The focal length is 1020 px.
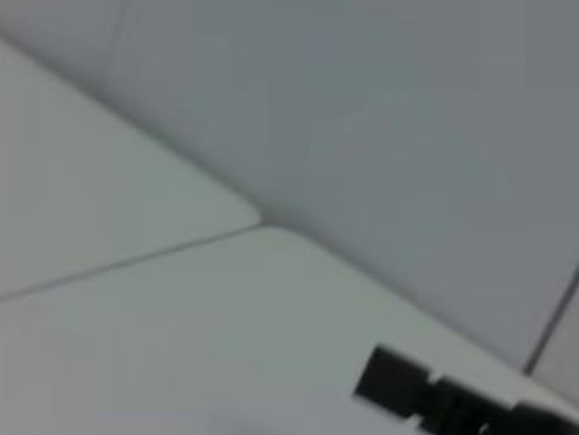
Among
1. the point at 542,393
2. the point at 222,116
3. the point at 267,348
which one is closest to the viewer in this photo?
the point at 267,348

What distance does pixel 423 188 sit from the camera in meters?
0.672

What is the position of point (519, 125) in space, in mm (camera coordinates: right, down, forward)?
(138, -56, 635)

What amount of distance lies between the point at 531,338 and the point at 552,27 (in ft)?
0.622

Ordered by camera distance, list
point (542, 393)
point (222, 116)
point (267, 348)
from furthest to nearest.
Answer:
point (222, 116) → point (542, 393) → point (267, 348)

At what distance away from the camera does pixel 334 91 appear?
0.693m

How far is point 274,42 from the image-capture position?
2.329ft

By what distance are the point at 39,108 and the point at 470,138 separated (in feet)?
1.005

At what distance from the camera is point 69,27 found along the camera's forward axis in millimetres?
802

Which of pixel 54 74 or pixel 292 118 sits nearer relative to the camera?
pixel 292 118

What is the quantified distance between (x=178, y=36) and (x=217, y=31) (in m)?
0.035

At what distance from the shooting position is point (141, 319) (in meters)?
0.527

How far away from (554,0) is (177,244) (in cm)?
26.5

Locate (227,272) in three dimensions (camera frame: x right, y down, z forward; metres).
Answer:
(-0.037, 0.033, 0.613)

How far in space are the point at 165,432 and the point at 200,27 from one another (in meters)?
0.370

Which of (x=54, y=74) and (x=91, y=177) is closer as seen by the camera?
(x=91, y=177)

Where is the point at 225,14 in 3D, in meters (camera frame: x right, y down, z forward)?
(-0.045, -0.146, 0.726)

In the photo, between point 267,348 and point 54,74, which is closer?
point 267,348

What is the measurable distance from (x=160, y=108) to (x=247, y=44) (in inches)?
3.64

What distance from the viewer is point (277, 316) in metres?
0.590

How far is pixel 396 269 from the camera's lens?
0.690 m

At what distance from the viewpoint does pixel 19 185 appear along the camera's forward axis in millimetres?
609

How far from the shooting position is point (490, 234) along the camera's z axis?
655 millimetres
